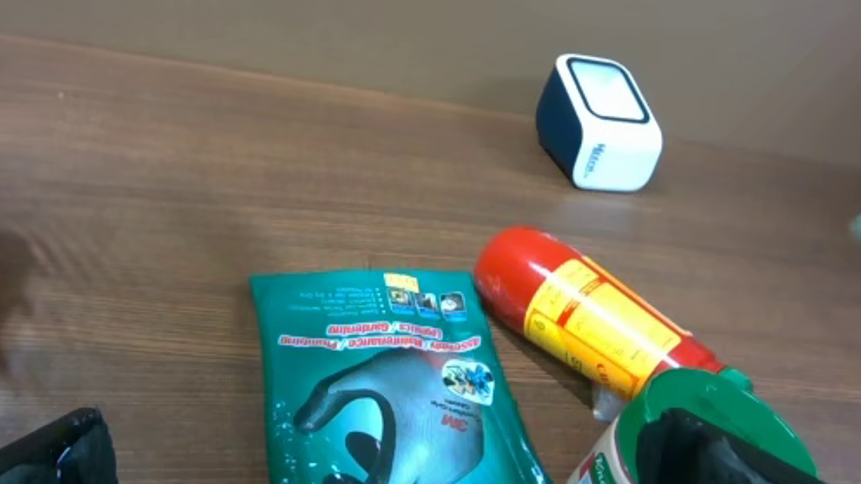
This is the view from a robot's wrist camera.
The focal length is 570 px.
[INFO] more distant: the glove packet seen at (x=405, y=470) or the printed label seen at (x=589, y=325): the printed label
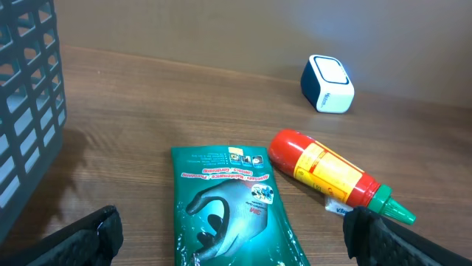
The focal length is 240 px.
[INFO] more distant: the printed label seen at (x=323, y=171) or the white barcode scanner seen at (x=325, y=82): the white barcode scanner
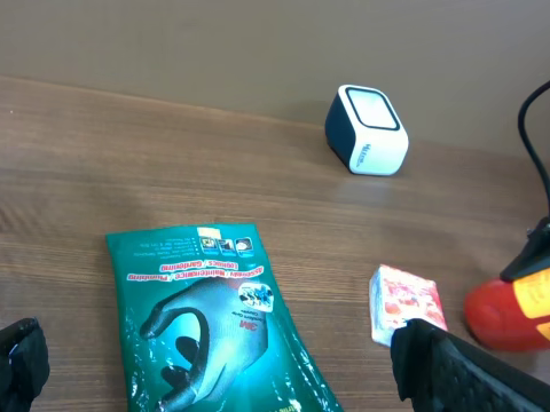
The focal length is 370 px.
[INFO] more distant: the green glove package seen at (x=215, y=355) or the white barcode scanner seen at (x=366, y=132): the white barcode scanner
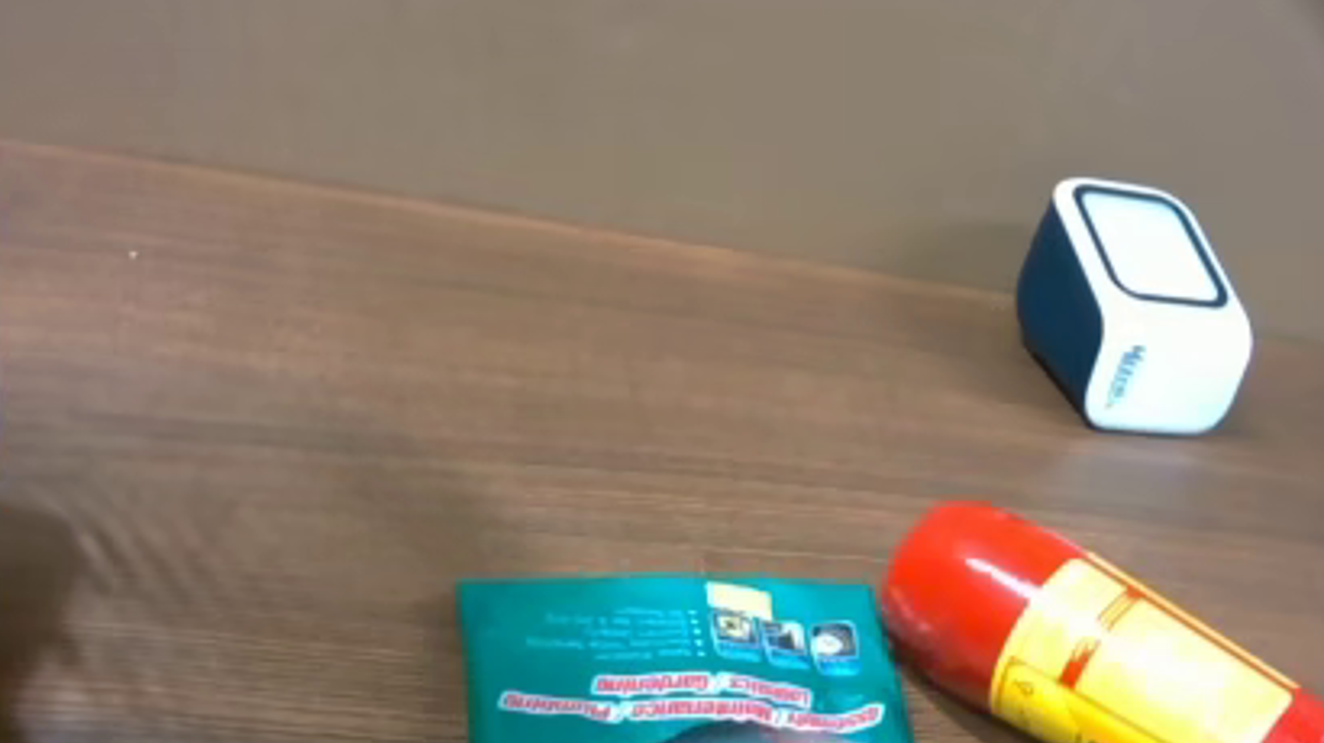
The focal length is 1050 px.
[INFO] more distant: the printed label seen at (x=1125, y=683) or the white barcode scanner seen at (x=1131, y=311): the white barcode scanner
